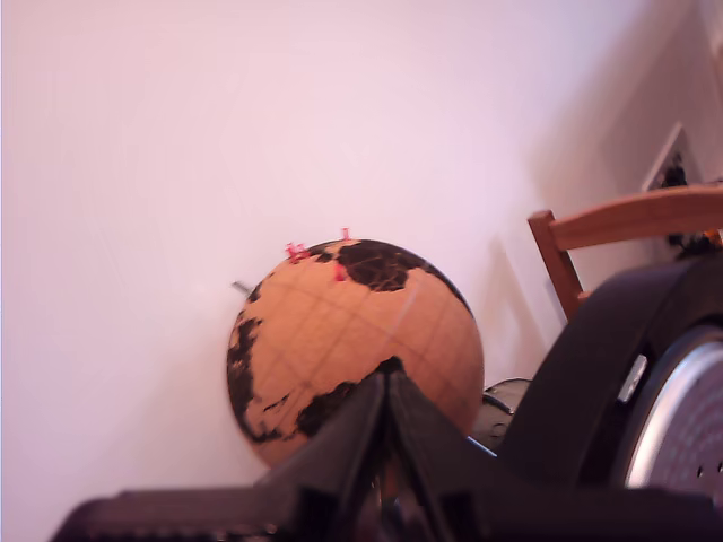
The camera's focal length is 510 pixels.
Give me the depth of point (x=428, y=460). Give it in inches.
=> 3.4 inches.
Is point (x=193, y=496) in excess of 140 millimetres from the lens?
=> No.
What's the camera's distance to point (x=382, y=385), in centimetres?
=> 12.2 centimetres.
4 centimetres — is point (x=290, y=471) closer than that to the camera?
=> No.
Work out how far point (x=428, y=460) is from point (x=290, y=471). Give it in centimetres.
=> 2.3 centimetres.
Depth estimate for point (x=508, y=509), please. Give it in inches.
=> 2.1 inches.
